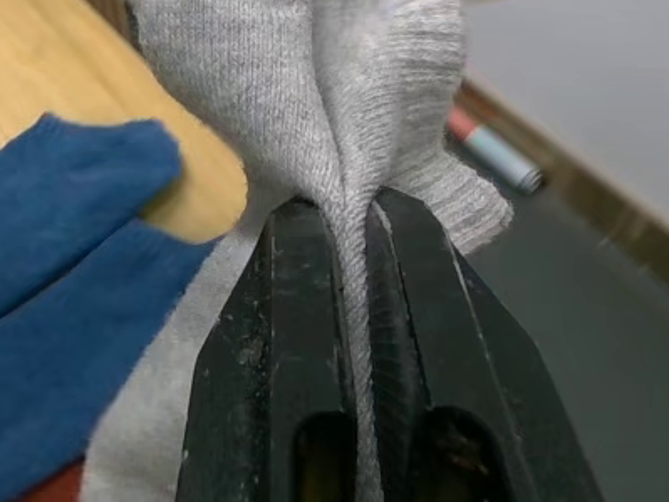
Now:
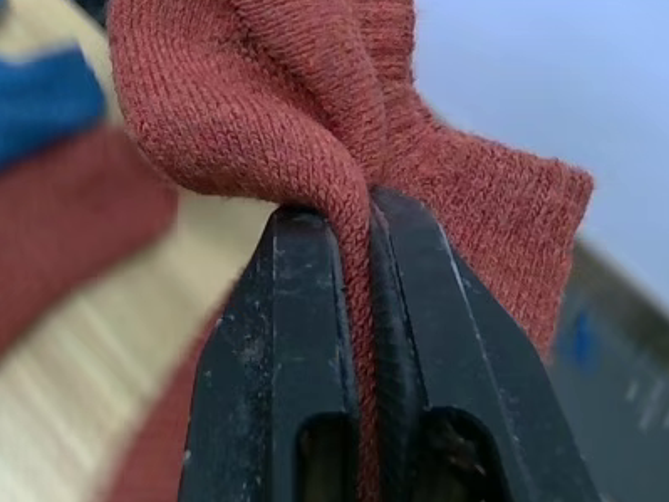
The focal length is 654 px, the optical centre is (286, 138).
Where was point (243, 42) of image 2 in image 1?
moved
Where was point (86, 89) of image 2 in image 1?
hidden
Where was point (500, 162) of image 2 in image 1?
moved
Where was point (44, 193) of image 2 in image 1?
hidden
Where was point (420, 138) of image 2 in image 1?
moved
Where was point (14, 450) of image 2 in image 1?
out of view
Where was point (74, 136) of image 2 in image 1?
hidden
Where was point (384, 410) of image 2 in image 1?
on the gripper
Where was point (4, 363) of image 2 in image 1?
out of view
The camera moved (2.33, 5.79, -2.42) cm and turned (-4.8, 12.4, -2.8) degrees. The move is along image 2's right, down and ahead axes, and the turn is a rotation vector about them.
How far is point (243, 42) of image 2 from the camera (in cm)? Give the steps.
Match in image 1: it moved, so can't triangulate
Estimated depth ≈ 10.3 cm
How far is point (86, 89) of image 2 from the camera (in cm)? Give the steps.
Match in image 1: hidden, so can't triangulate
Estimated depth ≈ 31.5 cm
